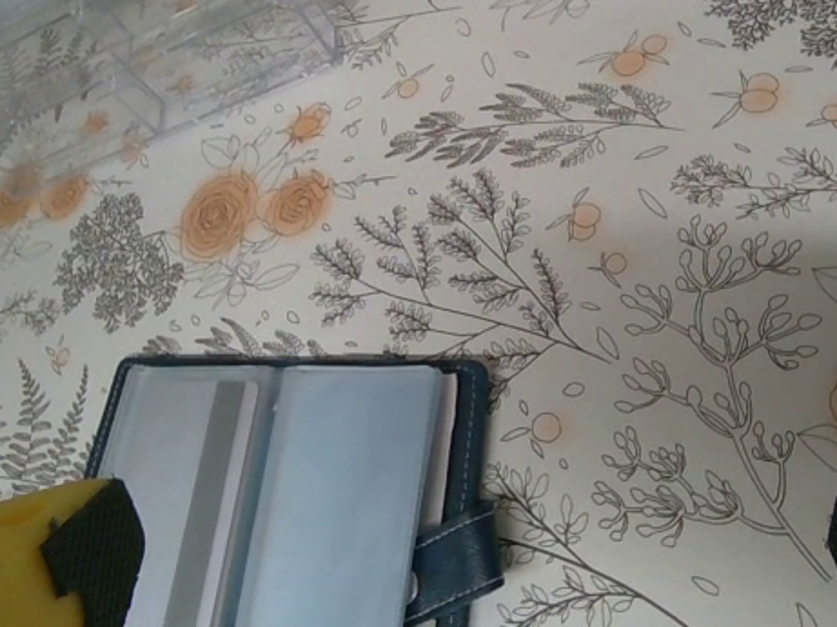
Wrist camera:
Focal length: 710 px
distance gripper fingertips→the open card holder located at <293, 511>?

Roughly 5.7 in

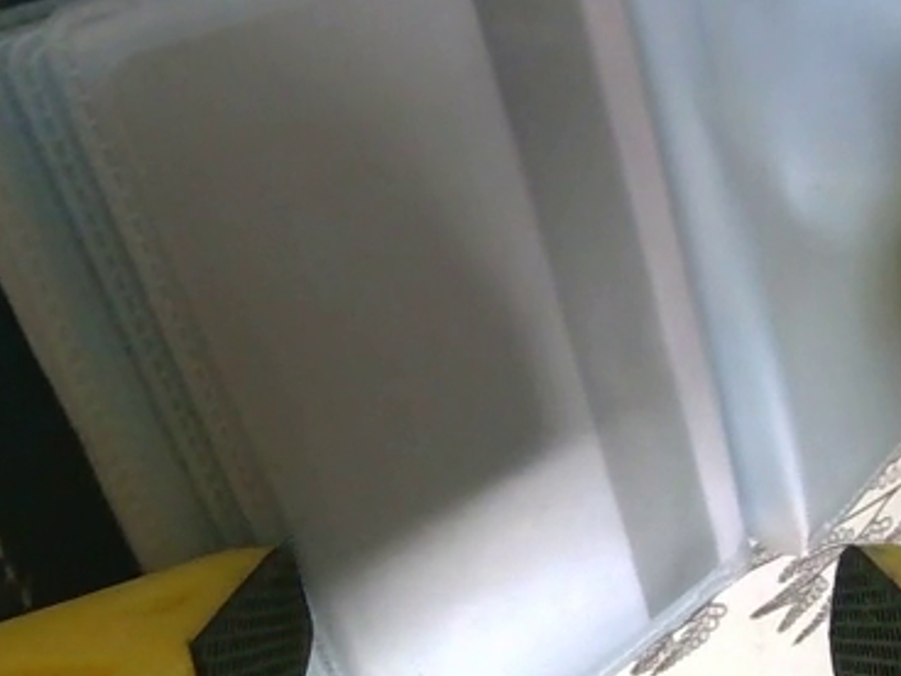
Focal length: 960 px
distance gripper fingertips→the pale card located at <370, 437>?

Roughly 1.0 in

